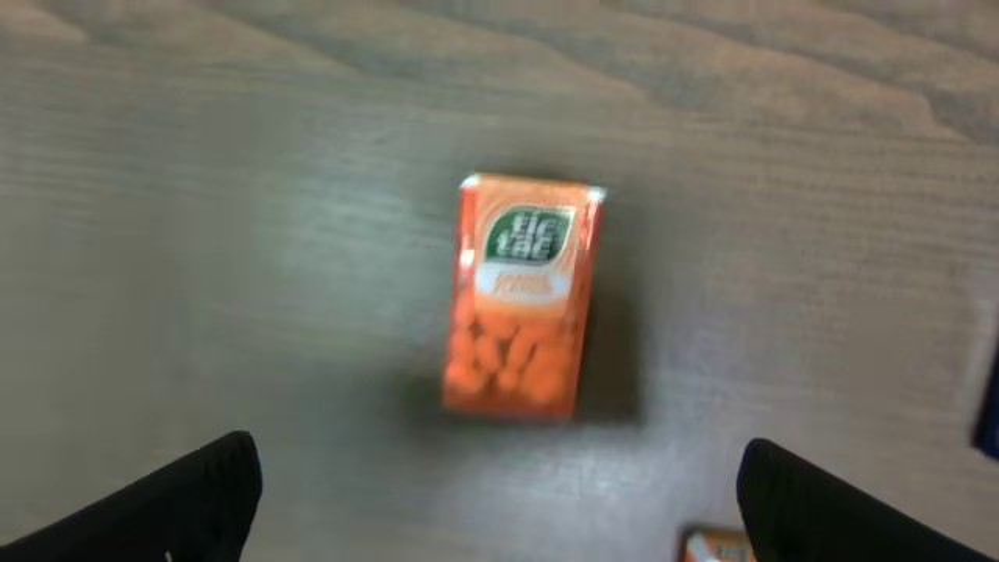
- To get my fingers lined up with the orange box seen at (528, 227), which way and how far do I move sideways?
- 0.7 centimeters to the right, more or less.
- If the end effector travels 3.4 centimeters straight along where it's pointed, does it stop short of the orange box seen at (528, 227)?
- yes
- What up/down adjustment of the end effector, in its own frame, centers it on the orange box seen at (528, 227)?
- Moving 2.8 centimeters up aligns it.
